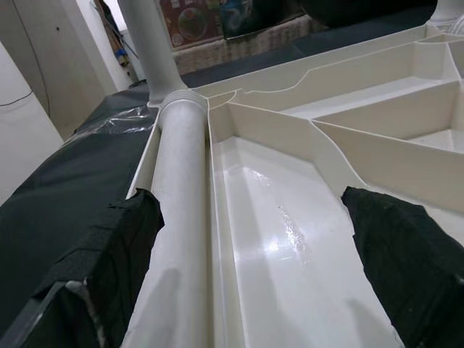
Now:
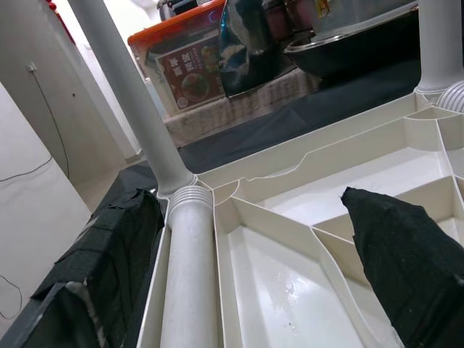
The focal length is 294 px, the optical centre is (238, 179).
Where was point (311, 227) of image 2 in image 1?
[311, 120]
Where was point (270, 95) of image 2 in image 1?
[269, 42]
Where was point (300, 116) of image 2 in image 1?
[302, 50]
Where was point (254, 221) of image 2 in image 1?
[248, 130]
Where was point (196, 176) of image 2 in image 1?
[190, 88]
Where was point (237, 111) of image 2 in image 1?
[234, 55]
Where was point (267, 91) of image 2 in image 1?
[266, 38]
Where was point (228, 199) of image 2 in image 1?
[223, 104]
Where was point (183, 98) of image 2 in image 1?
[178, 34]
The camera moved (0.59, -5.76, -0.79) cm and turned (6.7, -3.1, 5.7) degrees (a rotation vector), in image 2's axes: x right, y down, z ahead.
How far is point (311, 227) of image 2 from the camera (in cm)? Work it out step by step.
Same point in image 1: (311, 120)
Lens distortion: small
Without the rotation = (311, 120) rotated by (-6.7, 3.1, -5.7) degrees = (322, 147)
Parallax in y = 147 - 227 = -80 px
Pixels from centre = 147 - 179 = -32 px
Depth = (focal length × move down - pixels from centre × move ahead) / parallax = (294 × (-5.76) - (-32) × (-0.79)) / (-80) = (-1693.44 - 25.28) / (-80) = -1718.72 / (-80) = 21.5 cm
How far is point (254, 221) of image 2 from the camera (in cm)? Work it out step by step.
Same point in image 1: (248, 130)
Lens distortion: small
Without the rotation = (248, 130) rotated by (-6.7, 3.1, -5.7) degrees = (261, 163)
Parallax in y = 163 - 221 = -58 px
Pixels from centre = 163 - 179 = -16 px
Depth = (focal length × move down - pixels from centre × move ahead) / parallax = (294 × (-5.76) - (-16) × (-0.79)) / (-58) = (-1693.44 - 12.64) / (-58) = -1706.08 / (-58) = 29.4 cm
